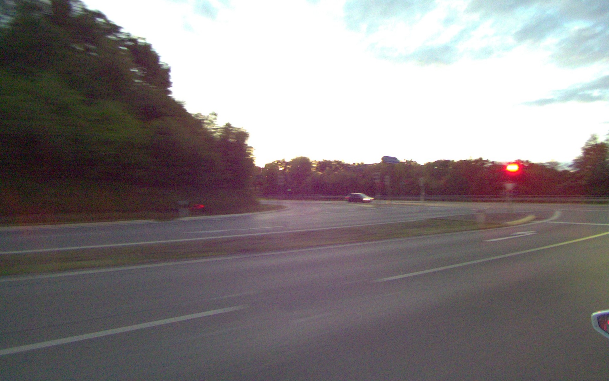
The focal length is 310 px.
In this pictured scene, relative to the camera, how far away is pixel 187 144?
2411cm

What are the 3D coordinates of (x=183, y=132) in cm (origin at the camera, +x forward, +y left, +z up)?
(2280, 901, 420)

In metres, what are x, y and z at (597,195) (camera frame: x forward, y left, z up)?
(47.50, -44.19, -0.33)

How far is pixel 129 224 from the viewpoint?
1613 centimetres

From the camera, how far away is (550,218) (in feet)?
65.1

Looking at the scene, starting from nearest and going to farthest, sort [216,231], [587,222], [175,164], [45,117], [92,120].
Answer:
1. [216,231]
2. [587,222]
3. [45,117]
4. [92,120]
5. [175,164]

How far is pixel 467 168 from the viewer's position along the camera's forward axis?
60618 mm

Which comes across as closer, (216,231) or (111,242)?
(111,242)

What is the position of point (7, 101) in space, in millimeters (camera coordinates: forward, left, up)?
(17370, 16676, 4882)

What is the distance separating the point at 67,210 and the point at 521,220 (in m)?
25.8

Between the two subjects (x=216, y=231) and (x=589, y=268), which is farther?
(x=216, y=231)

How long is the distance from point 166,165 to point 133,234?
12.7 meters

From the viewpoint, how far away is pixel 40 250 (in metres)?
8.35

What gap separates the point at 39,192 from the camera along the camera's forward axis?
56.8 ft

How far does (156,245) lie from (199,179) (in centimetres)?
1652

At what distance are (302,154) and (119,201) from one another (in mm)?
50768

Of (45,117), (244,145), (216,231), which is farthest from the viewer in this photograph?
(244,145)

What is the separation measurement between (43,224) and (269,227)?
10.8 m

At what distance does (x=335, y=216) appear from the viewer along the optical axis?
21895 millimetres

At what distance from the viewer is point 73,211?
1756cm

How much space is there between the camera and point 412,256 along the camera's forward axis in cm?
817

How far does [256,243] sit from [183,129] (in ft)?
51.8

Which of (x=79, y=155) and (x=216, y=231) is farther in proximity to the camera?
(x=79, y=155)
